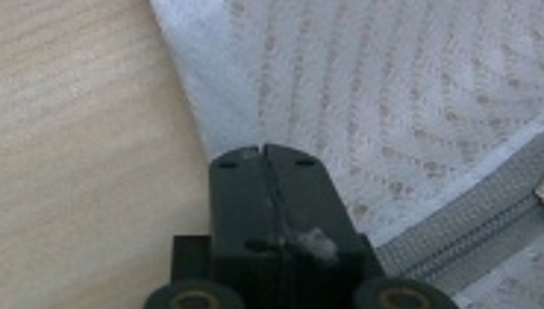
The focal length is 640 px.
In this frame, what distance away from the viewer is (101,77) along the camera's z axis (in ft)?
0.375

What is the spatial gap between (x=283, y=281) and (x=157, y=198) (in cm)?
4.7

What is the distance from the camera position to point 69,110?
0.112 meters

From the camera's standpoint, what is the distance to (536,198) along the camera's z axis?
0.106 m

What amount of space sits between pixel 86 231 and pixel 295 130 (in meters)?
0.042

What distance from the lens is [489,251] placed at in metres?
0.104

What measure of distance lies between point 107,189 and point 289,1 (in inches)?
1.79

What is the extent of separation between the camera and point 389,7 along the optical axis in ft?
0.348

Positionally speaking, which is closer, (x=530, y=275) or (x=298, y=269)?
(x=298, y=269)

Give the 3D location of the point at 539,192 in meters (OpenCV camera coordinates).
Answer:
(0.042, 0.006, 0.106)

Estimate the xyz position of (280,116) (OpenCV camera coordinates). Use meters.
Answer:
(0.001, -0.006, 0.100)

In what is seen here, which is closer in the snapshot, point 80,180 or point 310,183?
point 310,183

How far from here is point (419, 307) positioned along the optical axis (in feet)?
0.215

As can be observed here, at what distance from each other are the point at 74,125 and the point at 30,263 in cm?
2.6

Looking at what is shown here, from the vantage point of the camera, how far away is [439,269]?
0.336 feet

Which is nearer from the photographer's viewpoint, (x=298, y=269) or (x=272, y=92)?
(x=298, y=269)

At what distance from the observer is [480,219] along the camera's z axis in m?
0.104

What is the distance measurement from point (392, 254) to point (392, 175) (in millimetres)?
12

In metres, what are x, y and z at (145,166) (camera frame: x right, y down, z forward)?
(-0.023, 0.002, 0.114)

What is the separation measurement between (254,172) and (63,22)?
52 mm

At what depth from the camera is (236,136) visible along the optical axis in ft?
0.332
